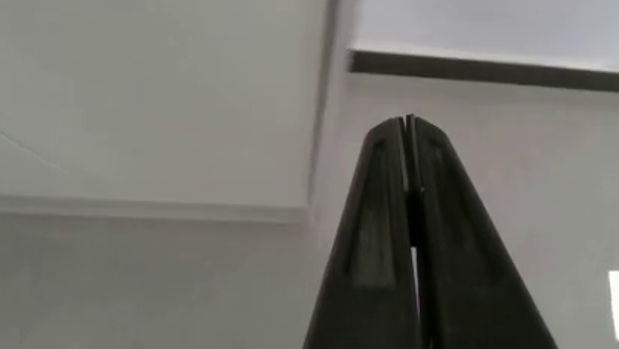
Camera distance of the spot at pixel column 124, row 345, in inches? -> 34.9 in.
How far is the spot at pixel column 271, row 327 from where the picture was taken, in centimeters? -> 88.6 cm.
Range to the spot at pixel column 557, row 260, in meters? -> 0.887 m.
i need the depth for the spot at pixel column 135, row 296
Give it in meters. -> 0.905 m.
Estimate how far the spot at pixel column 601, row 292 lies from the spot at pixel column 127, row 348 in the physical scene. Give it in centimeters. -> 85.1 cm.
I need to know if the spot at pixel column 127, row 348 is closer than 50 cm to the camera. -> No.
